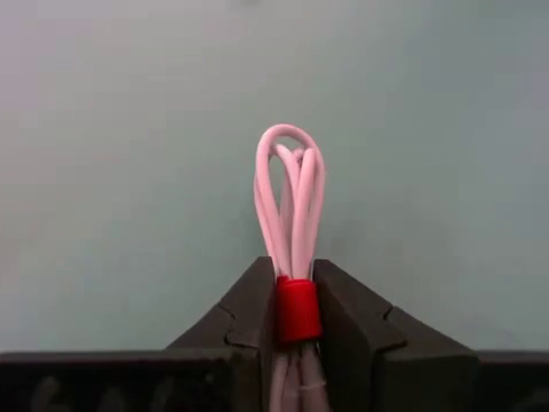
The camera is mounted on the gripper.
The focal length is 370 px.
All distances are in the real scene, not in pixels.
The spot at pixel (364, 362) and the spot at pixel (188, 282) are 0.07 m apart.
Out of the spot at pixel (504, 71) and the spot at pixel (373, 321), the one further from the camera is the spot at pixel (504, 71).
From the lens, the spot at pixel (364, 362) is about 0.07 m away.
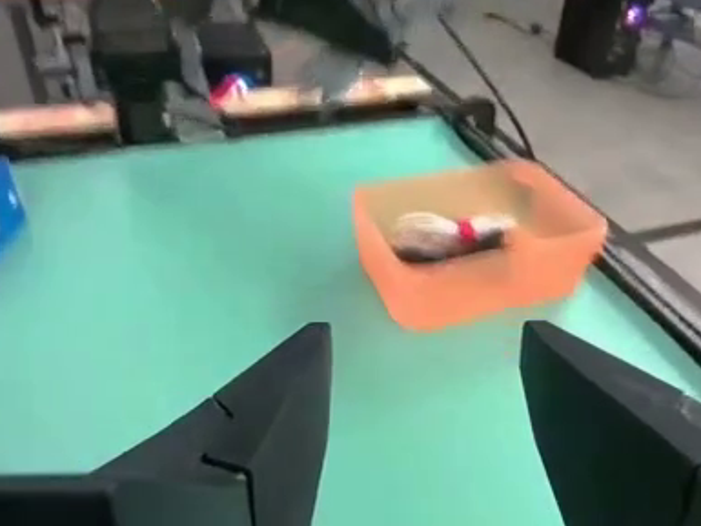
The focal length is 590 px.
The spot at pixel (81, 372) and the spot at pixel (554, 122) are 2.71 m apart.
Out of the spot at pixel (554, 122) and the spot at pixel (203, 212), the one further from the camera is the spot at pixel (554, 122).
From the lens, the spot at pixel (660, 494) is about 0.06 m away.
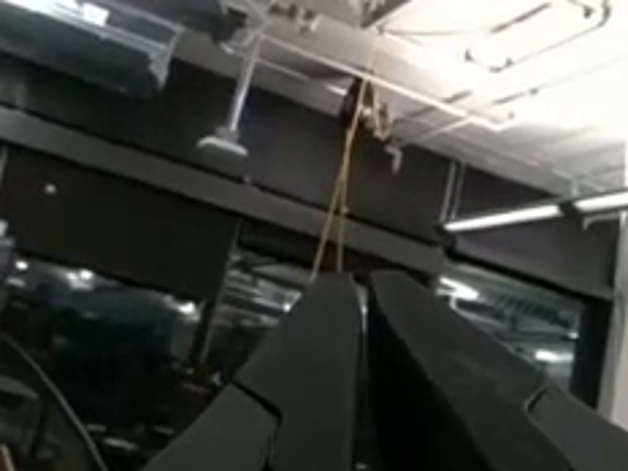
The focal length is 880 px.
The spot at pixel (618, 33) and the spot at pixel (602, 293) are 2.20 m apart.
Out of the spot at pixel (618, 33) and the spot at pixel (50, 337), the one further from the camera is the spot at pixel (50, 337).
From the lens, the spot at pixel (33, 120) is about 4.62 m away.
